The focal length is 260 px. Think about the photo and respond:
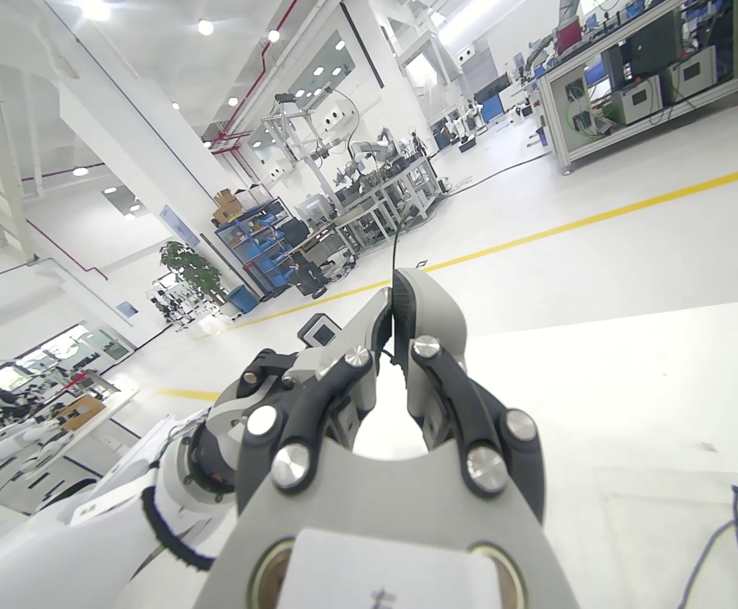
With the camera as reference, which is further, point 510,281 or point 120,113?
point 120,113

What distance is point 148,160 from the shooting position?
3890 millimetres

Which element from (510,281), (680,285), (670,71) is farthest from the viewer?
(670,71)

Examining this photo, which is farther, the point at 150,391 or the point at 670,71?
the point at 150,391

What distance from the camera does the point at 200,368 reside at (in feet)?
12.018

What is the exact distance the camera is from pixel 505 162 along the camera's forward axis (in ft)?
13.560

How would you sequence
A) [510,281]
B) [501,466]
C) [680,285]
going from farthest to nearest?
[510,281], [680,285], [501,466]

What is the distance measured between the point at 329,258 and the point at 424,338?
4.499 m

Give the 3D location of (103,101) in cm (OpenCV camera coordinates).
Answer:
(-402.1, -255.7, 356.6)

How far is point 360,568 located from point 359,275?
353.2 centimetres

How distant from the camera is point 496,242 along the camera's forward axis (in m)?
2.258

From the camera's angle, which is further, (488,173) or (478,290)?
(488,173)

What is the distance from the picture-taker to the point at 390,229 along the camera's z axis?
4208 mm

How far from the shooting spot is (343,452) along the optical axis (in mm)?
63

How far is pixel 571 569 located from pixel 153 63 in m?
6.661

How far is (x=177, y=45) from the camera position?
13.268 feet

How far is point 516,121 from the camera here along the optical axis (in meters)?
5.430

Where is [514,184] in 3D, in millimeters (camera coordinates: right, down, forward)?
(1547, -1265, 3221)

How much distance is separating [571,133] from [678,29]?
2.867 ft

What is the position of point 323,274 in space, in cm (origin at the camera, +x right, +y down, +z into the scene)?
(-105.5, -16.3, 399.6)

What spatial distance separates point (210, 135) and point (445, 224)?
20.135ft

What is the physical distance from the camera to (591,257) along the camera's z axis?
4.968ft

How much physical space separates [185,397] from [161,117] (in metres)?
4.216
